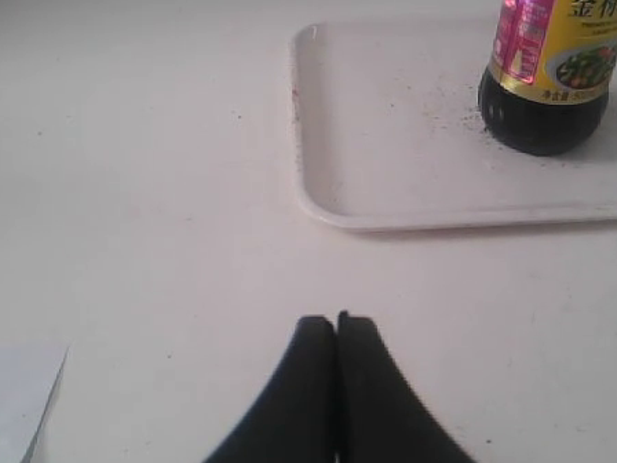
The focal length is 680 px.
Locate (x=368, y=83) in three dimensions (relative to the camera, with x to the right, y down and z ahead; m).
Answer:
(0.037, -0.091, 0.412)

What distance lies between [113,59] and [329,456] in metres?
0.40

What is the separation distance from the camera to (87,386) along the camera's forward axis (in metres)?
0.27

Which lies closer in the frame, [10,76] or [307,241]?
[307,241]

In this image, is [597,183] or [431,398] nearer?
[431,398]

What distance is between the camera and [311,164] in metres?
0.36

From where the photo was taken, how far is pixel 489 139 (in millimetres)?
373

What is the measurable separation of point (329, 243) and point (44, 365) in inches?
5.20

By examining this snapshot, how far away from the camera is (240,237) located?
32.7cm

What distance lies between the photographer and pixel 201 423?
26.2 centimetres

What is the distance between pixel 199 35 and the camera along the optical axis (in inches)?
18.16

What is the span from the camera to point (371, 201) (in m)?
0.34

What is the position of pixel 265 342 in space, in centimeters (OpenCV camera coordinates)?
(-1.8, 4.6, 28.6)

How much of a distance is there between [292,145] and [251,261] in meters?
0.09

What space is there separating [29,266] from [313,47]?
225 millimetres

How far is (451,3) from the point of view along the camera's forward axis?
1.601ft

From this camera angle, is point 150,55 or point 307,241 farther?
point 150,55
